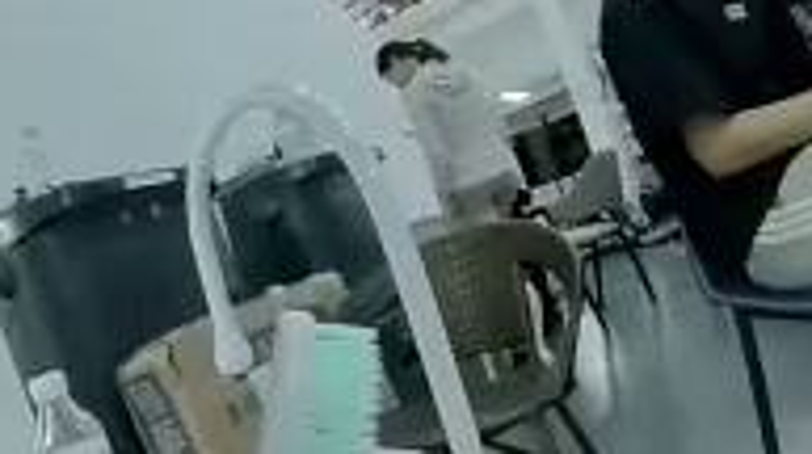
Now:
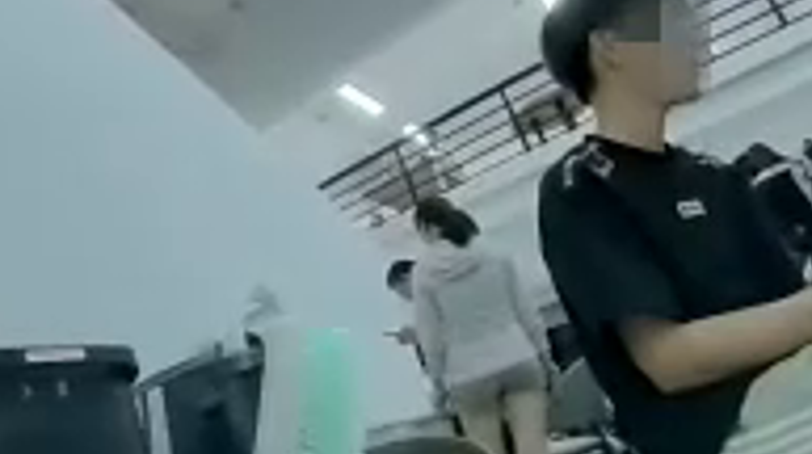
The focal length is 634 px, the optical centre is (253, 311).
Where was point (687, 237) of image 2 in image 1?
[733, 37]
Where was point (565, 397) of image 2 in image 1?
[576, 193]
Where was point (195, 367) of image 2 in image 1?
[251, 179]
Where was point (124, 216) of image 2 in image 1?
[152, 40]
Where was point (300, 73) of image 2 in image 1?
out of view
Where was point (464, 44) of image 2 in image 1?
out of view
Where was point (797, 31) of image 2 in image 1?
out of view
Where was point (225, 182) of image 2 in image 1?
out of view
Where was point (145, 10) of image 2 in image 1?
out of view
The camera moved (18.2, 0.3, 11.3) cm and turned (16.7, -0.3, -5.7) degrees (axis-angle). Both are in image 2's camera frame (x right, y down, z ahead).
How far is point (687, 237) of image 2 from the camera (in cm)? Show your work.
Match in image 1: (733, 37)
Lens distortion: too large to triangulate
Depth ≈ 81.1 cm
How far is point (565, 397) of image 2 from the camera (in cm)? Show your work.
Match in image 1: (576, 193)
Lens distortion: too large to triangulate
Depth ≈ 240.9 cm
